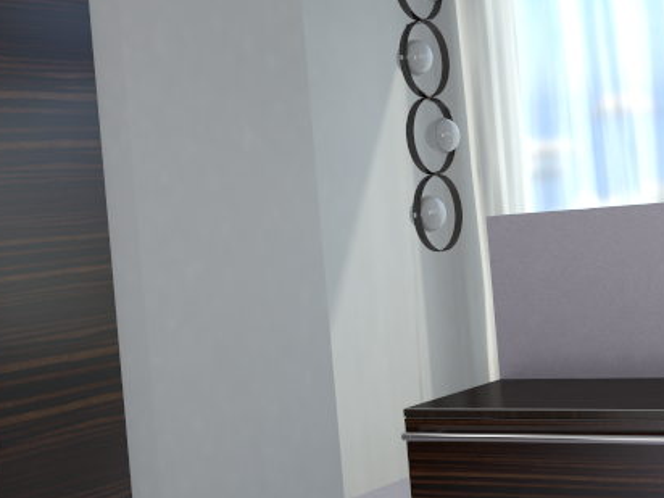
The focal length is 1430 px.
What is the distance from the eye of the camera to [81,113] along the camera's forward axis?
4.29 metres

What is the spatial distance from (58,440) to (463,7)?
3841mm

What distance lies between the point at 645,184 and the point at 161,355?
3032 mm

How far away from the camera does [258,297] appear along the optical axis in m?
4.98

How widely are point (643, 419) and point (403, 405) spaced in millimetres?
4035

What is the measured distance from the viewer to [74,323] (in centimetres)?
423

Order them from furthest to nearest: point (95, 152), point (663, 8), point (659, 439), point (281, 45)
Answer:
point (663, 8), point (281, 45), point (95, 152), point (659, 439)

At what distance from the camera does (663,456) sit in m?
3.11

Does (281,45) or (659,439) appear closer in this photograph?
(659,439)

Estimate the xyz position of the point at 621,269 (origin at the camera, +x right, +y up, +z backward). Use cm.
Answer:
(75, -6, -365)

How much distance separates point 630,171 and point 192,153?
2.81 meters

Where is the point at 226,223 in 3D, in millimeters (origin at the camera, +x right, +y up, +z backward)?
(-349, 88, -4862)

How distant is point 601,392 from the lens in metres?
3.46

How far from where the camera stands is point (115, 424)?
434 cm

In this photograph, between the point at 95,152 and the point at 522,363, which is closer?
the point at 522,363

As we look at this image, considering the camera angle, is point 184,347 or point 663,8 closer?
point 184,347

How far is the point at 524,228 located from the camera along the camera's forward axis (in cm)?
382

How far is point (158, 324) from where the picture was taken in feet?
15.1

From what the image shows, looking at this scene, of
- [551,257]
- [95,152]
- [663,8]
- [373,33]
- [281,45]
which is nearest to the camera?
[551,257]

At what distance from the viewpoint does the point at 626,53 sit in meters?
6.77

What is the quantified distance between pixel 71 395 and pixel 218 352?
698 mm

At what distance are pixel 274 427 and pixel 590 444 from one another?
1.96 metres

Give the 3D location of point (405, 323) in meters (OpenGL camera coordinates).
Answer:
(0.37, -0.37, -7.19)
